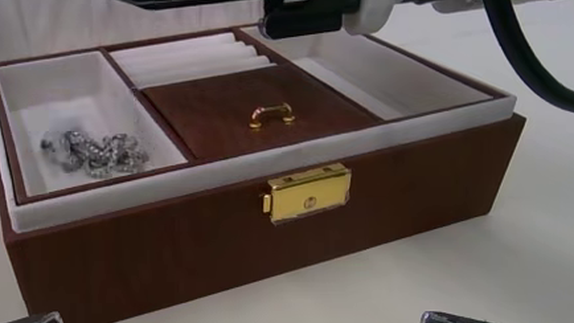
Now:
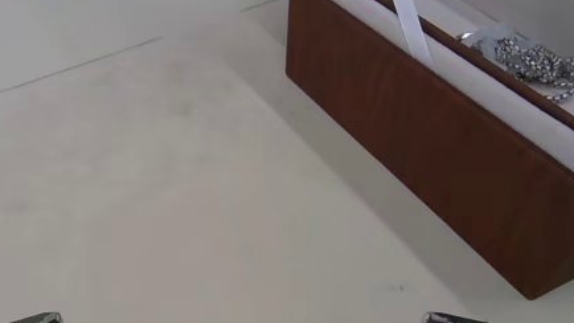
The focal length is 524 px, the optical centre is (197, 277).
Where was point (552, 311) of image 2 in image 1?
out of view
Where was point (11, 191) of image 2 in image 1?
out of view
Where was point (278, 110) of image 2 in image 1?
out of view
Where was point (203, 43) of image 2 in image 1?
out of view
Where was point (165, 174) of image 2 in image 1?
out of view
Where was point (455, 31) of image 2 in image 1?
[86, 126]
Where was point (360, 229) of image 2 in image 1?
out of view
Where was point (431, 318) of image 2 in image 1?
on the gripper
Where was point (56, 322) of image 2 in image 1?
on the gripper
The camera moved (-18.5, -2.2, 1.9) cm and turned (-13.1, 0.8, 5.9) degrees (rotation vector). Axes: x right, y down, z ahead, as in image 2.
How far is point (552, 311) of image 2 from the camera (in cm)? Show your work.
Same point in image 1: out of view, so can't triangulate
Estimated depth ≈ 18.1 cm
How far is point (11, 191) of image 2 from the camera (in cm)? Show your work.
Same point in image 1: out of view, so can't triangulate
Estimated depth ≈ 24.4 cm
